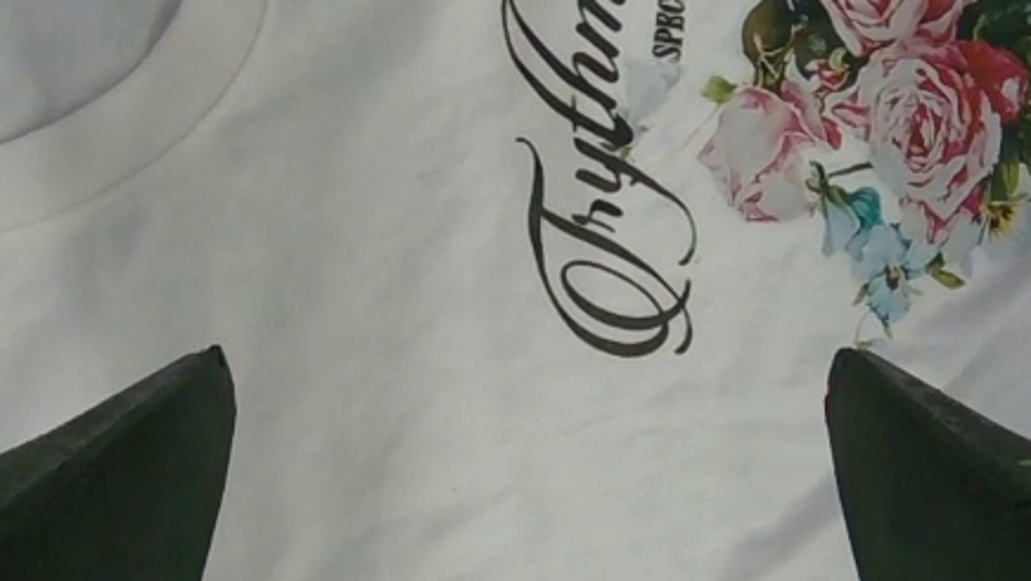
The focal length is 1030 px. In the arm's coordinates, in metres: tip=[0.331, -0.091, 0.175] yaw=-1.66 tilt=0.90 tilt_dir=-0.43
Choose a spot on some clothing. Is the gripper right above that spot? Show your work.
Clothing: pixel (634, 34)
Where the gripper would land: (317, 286)
Offset right in the picture ≈ 0.102 m
Offset up in the picture ≈ 0.078 m
Picture right, in the arm's axes = (cos(yaw), sin(yaw)) = (cos(-1.66), sin(-1.66)) = (-0.089, -0.996)
Picture up, in the arm's axes = (-sin(yaw), cos(yaw)) = (0.996, -0.089)
Move = offset right * picture right + offset up * picture up = 0.102 * (-0.089, -0.996) + 0.078 * (0.996, -0.089) = (0.069, -0.109) m
Target = tip + move = (0.331, -0.091) + (0.069, -0.109) = (0.400, -0.200) m
Distance to move = sqrt(0.069^2 + (-0.109)^2) = 0.129 m
Lined up (within 0.02 m)? 0.129 >= 0.02, so no
